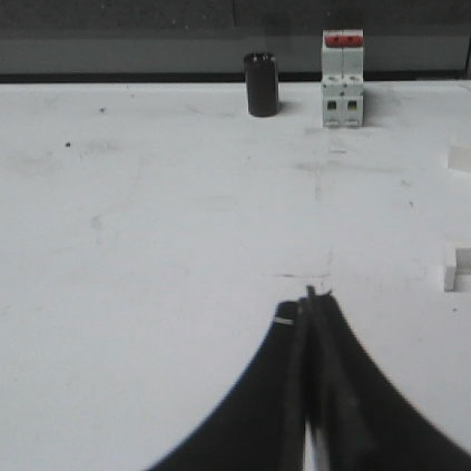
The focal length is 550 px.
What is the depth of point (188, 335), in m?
0.303
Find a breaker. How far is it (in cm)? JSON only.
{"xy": [343, 47], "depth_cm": 45.5}
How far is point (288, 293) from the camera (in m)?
0.326
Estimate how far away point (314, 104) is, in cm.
52.2
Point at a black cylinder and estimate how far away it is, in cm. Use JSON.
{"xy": [259, 65], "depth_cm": 47.5}
